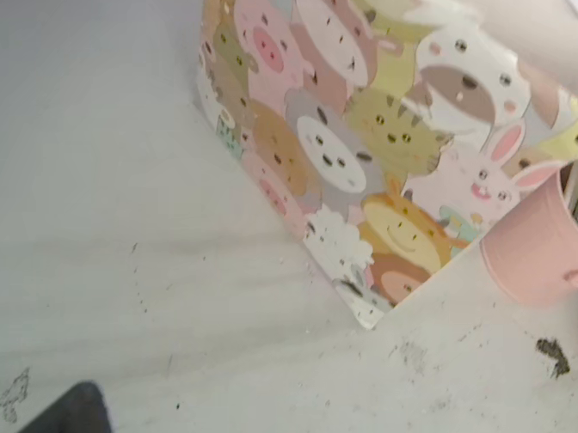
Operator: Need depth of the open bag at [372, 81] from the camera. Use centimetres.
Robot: about 25 centimetres
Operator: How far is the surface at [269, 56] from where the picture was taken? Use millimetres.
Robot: about 312 millimetres
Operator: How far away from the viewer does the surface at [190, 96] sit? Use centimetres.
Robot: about 47 centimetres
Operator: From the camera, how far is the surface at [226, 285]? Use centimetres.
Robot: about 43 centimetres
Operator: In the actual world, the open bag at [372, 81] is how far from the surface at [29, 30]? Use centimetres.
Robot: about 31 centimetres
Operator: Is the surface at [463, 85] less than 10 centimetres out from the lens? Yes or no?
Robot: no
